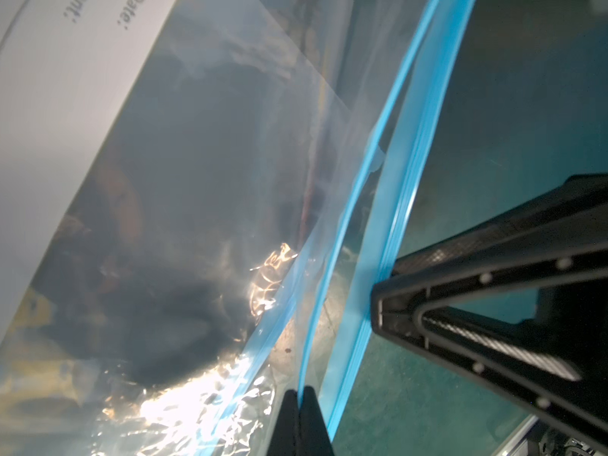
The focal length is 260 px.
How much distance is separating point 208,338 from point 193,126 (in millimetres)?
83

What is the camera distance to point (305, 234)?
126 millimetres

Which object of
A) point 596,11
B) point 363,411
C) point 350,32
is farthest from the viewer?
point 596,11

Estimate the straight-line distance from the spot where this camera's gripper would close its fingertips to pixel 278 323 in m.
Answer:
0.04

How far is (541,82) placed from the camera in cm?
20.3

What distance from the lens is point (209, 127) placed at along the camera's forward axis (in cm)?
10.2

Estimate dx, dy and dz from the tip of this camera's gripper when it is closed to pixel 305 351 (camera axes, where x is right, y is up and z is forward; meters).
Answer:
(0.002, -0.004, 0.039)

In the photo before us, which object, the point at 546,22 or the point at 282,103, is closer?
the point at 282,103

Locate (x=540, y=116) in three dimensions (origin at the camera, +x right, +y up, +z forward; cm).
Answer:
(18.3, 8.1, 20.7)

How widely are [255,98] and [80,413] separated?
0.13m

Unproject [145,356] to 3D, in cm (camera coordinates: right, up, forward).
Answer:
(-6.5, -4.9, 10.0)

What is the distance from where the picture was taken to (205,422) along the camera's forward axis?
11.4cm

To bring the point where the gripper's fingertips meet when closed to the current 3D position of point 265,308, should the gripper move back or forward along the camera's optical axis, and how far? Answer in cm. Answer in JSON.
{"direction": "forward", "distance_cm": 3.0}

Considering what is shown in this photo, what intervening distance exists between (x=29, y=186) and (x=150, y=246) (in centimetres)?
3.8

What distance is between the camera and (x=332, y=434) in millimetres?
127

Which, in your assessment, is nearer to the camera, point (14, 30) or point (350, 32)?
point (14, 30)

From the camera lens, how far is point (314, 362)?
13.7 cm

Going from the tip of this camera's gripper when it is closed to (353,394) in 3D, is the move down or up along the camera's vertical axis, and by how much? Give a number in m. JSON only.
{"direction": "down", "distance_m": 0.039}

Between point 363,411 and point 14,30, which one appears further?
point 363,411

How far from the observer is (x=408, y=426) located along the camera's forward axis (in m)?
0.18

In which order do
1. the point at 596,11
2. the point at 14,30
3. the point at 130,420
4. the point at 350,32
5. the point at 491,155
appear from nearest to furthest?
the point at 14,30
the point at 130,420
the point at 350,32
the point at 491,155
the point at 596,11

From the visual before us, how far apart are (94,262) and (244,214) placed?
2.23 inches

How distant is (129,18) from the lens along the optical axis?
0.09m

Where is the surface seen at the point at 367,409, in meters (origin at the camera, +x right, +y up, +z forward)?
(0.041, -0.109, 0.157)

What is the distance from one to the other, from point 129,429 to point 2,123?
0.368ft

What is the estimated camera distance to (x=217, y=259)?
4.30 inches

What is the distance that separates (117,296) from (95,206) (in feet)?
0.10
